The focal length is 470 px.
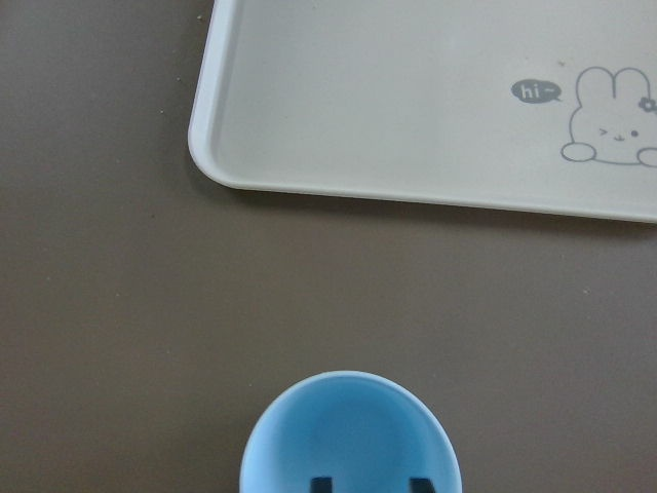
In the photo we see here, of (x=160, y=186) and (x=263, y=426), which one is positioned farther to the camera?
(x=160, y=186)

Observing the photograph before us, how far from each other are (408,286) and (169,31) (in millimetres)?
228

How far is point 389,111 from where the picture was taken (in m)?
0.287

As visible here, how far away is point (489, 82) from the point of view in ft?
0.942

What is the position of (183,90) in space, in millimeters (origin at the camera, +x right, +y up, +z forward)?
(-93, 98, 303)

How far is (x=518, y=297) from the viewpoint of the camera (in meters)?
0.256

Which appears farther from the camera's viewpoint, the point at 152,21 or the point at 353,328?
the point at 152,21

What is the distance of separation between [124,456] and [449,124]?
259 mm

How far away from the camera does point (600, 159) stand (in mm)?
270

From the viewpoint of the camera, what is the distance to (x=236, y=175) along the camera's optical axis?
11.18 inches

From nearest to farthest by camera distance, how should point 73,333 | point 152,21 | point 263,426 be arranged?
point 263,426, point 73,333, point 152,21

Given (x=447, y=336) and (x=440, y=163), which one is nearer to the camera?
(x=447, y=336)

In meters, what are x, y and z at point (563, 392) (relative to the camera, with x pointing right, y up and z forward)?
(0.120, -0.076, 0.243)

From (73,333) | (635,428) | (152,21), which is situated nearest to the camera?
(635,428)

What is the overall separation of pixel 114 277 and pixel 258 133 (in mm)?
120

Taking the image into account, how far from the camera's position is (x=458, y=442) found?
0.791 ft

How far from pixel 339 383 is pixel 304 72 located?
0.197 m

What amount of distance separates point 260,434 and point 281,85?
0.208 m

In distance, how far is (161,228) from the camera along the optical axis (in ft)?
0.923

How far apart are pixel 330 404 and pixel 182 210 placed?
0.463 ft

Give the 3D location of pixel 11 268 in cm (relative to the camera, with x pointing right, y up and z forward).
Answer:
(-18.9, -1.4, 28.2)

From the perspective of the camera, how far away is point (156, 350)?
0.264 m

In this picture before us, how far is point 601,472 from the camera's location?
0.233 metres
